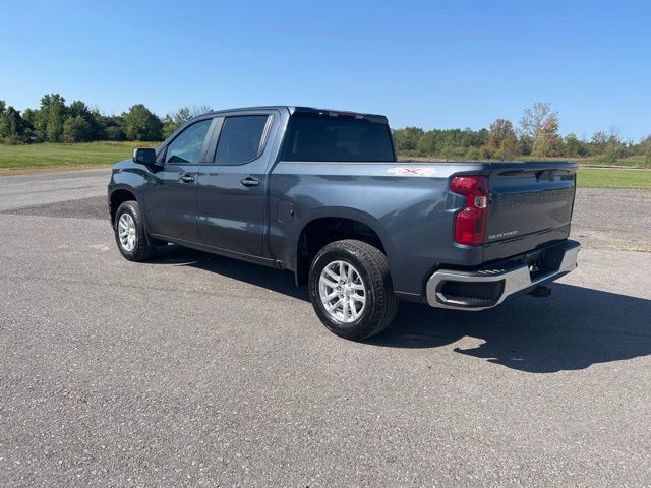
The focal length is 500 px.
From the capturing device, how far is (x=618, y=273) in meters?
6.39

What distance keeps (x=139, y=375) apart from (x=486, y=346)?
8.81ft

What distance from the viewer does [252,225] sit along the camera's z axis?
4812 millimetres

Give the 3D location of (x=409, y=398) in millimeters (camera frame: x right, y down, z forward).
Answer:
(539, 991, 3188)

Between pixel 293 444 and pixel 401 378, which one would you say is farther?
pixel 401 378

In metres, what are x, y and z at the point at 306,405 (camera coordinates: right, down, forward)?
(-0.12, 1.00, 3.07)

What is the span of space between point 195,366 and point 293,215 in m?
1.55

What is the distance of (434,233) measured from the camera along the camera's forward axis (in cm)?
348

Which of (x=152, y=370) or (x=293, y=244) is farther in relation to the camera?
(x=293, y=244)

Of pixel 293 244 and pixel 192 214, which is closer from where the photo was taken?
pixel 293 244

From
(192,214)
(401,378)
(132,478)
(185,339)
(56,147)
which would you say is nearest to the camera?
(132,478)

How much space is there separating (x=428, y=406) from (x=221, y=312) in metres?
2.36

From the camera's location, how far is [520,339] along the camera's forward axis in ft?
13.8

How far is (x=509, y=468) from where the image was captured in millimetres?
2488

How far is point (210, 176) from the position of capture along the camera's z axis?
520 centimetres

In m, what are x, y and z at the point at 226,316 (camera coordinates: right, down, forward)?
(-0.93, 0.68, 4.64)

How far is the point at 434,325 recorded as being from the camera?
14.9 ft

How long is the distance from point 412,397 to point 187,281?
3.44 metres

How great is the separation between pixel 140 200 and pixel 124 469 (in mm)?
4446

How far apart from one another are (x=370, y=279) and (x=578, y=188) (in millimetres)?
20328

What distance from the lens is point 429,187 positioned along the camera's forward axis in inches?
136

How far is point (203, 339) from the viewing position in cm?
409

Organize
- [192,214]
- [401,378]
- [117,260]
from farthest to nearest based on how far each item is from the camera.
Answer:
[117,260]
[192,214]
[401,378]
